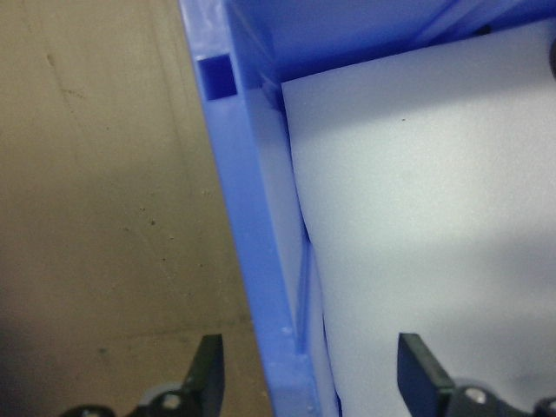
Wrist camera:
I need to know: is the surface at (454, 351) over 500 millimetres from the camera?
No.
I need to know: is the surface at (336, 392) over 300 millimetres from the camera?
No.
I need to know: is the surface at (104, 379) over 390 millimetres from the camera?
No.
